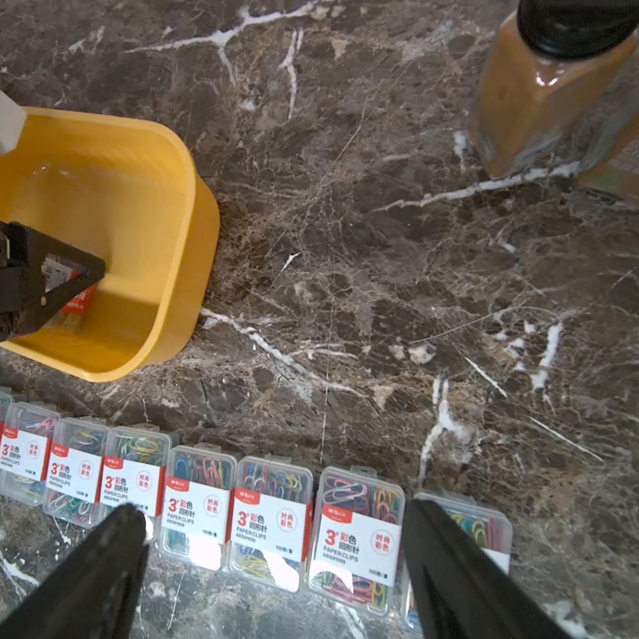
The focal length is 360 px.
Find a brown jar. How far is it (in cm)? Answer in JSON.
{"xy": [562, 47], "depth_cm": 14.1}
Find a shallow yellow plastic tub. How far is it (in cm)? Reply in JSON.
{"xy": [97, 178], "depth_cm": 32.2}
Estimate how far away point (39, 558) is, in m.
0.31
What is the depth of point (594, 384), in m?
0.21
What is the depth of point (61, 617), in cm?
6.2
